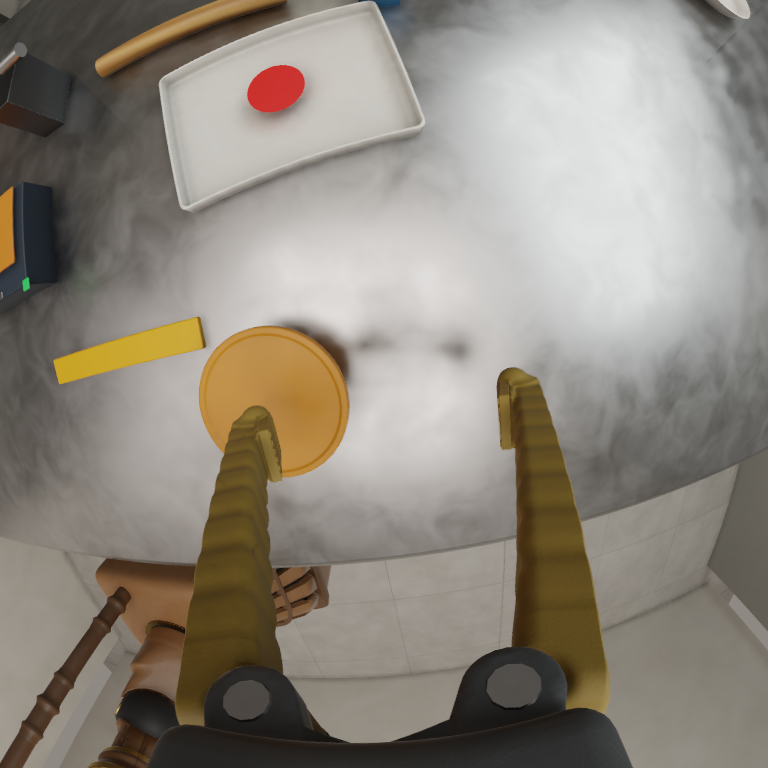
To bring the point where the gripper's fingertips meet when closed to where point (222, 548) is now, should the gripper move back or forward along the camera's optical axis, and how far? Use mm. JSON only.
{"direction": "back", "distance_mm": 136}

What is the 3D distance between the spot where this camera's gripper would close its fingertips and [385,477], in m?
0.131

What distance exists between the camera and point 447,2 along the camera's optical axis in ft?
0.729

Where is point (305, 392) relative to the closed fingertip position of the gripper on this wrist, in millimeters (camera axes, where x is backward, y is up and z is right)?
(-41, 14, -60)

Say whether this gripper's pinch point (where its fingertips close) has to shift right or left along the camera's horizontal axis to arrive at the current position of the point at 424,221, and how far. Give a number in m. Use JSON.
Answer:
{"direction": "right", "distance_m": 0.033}

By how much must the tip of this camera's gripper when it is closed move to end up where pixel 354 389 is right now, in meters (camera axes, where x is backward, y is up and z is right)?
(-0.090, 0.016, -0.027)

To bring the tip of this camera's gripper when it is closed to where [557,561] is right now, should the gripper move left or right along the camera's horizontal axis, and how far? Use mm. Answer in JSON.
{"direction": "right", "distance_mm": 39}

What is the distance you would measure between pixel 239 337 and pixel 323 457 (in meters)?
0.113

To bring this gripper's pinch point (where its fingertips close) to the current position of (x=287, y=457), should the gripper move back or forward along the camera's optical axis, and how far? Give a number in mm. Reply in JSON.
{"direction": "forward", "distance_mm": 55}

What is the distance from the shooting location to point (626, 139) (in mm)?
257

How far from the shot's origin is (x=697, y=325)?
30.4 centimetres

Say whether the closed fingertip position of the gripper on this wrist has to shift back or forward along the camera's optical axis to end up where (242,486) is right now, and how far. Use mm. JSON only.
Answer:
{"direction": "back", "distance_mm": 96}

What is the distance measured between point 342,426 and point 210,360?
0.116 meters

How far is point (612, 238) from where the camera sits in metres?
0.285

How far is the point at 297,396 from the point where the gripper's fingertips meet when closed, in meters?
0.079

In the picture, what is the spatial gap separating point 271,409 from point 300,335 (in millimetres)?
63

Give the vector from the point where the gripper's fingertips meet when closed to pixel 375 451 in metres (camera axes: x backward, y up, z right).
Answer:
(-0.105, -0.042, -0.009)

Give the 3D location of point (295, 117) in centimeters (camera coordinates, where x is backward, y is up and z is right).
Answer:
(-25.8, 23.3, -7.7)

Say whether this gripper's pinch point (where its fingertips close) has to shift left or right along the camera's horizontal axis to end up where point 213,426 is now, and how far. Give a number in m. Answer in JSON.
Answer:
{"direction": "left", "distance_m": 0.142}

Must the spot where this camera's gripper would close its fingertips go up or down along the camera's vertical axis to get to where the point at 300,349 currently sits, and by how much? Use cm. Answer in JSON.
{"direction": "up", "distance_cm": 4.6}
